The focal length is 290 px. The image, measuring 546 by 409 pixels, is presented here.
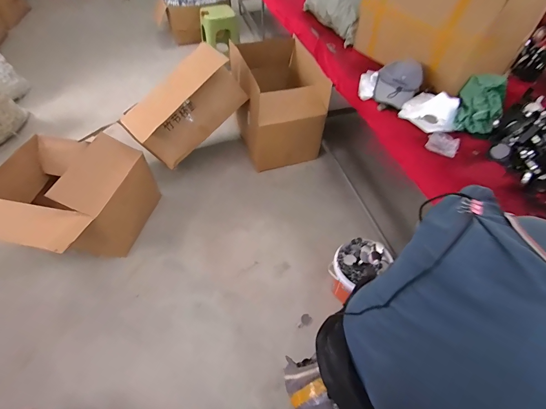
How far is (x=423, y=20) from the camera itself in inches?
54.51

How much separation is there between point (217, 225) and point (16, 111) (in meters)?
1.720

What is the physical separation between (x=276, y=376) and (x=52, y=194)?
1224mm

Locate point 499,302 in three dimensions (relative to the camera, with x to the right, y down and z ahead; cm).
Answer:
(39.4, 17.1, 51.1)

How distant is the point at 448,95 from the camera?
1.148 m

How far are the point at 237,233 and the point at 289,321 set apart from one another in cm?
53.7

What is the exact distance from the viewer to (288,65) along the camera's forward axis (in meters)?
2.019

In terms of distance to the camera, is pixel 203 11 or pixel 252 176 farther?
pixel 203 11

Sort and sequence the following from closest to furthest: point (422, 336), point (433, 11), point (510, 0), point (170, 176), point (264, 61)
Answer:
point (422, 336)
point (510, 0)
point (433, 11)
point (170, 176)
point (264, 61)

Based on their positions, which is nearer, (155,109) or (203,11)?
(155,109)

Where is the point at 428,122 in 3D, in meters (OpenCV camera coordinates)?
(0.596, -0.312, 1.123)

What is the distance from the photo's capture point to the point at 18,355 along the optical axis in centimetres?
137.8

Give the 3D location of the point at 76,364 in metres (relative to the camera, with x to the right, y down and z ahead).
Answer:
(-0.935, 0.763, 1.397)

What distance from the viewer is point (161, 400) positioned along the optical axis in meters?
1.327

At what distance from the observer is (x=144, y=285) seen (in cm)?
151.2

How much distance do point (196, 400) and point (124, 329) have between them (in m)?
0.490

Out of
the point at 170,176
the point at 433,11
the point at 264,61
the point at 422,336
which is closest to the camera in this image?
the point at 422,336

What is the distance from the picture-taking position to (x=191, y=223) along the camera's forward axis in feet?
5.411

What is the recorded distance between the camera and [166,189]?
1.717m

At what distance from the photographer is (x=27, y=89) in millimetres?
2176

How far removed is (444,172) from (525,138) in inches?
10.02

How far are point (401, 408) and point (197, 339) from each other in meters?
1.078
